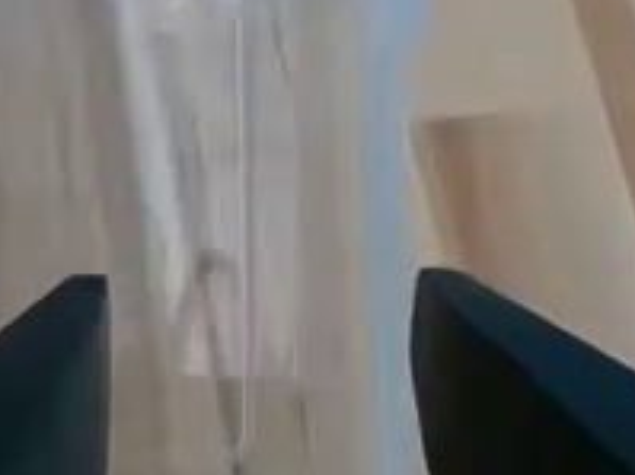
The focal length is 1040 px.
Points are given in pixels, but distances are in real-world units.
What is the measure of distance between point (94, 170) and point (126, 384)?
37 mm

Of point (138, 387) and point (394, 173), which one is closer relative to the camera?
point (138, 387)

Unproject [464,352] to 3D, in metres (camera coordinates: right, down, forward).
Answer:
(0.012, 0.009, 0.091)

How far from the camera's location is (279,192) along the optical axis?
0.188 m

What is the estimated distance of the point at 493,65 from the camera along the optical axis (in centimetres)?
21.1

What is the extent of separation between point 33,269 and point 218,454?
0.043 meters

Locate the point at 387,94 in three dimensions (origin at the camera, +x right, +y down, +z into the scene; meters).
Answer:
(0.013, -0.028, 0.201)

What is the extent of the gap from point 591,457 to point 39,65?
0.133 meters

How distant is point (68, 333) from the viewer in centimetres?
8.6

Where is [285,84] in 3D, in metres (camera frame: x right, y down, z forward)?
(-0.006, -0.029, 0.194)

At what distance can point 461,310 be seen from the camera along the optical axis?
95 millimetres

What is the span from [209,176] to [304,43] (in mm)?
34

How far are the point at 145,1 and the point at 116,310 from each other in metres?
0.058

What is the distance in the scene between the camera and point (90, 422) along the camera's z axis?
0.088 m

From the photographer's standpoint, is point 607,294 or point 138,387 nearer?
point 138,387

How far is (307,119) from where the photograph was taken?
19.3 centimetres

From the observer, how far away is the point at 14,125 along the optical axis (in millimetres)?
173

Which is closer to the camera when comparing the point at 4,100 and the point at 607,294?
the point at 4,100

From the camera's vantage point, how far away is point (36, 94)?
6.93 inches

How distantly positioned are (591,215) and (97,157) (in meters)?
0.096

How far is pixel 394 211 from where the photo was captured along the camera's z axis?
0.195m
